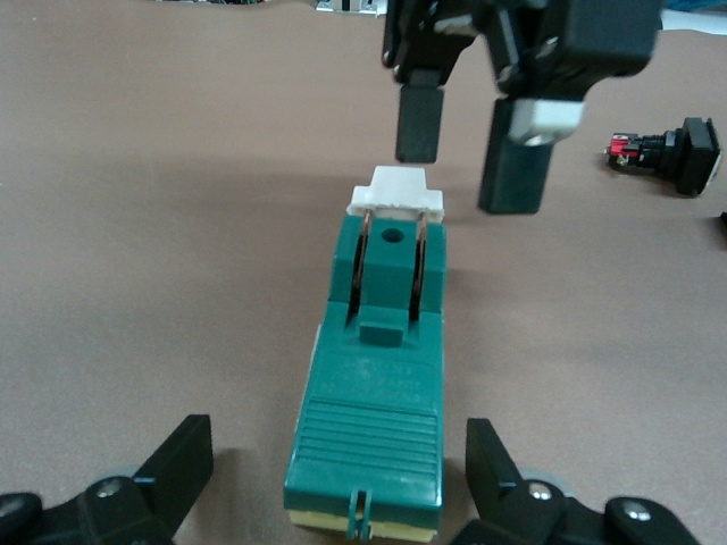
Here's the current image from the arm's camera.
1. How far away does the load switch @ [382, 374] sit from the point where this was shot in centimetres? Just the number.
14.2
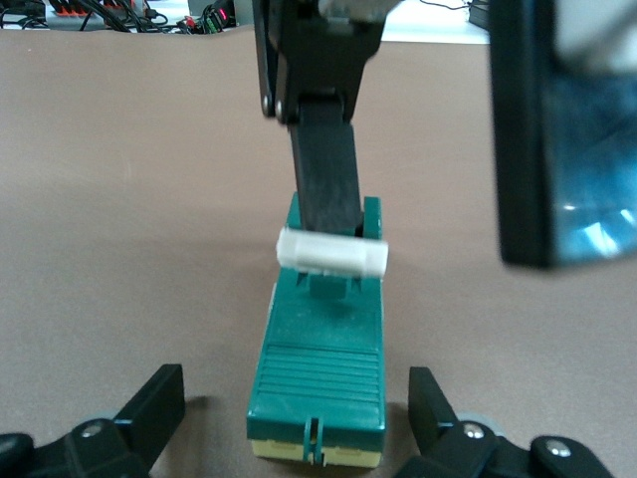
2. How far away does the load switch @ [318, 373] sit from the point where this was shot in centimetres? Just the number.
12.8
